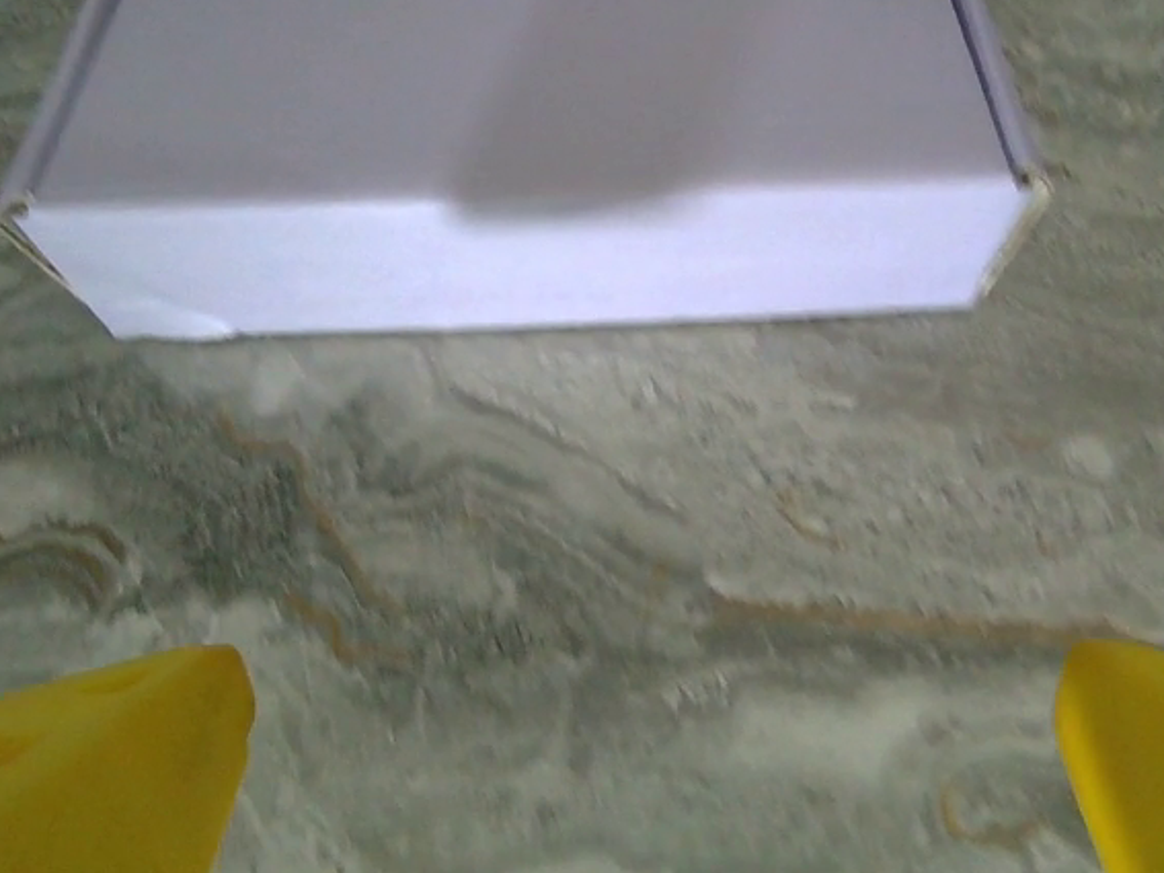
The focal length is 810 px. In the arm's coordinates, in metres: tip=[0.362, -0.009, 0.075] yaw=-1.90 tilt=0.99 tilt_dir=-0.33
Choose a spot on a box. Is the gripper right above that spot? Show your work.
Box: at (356, 111)
Spot straight below the gripper: (649, 755)
Offset right in the picture ≈ -0.058 m
Offset up in the picture ≈ 0.114 m
Picture right, in the arm's axes = (cos(yaw), sin(yaw)) = (cos(-1.90), sin(-1.90)) = (-0.323, -0.946)
Picture up, in the arm's axes = (-sin(yaw), cos(yaw)) = (0.946, -0.323)
Move = offset right × picture right + offset up × picture up = -0.058 × (-0.323, -0.946) + 0.114 × (0.946, -0.323) = (0.127, 0.018) m
New position = tip + move = (0.362, -0.009) + (0.127, 0.018) = (0.489, 0.009) m
Distance to move = √(0.127² + 0.018²) = 0.128 m
Lined up (within 0.02 m)? 0.128 ≥ 0.02, so no
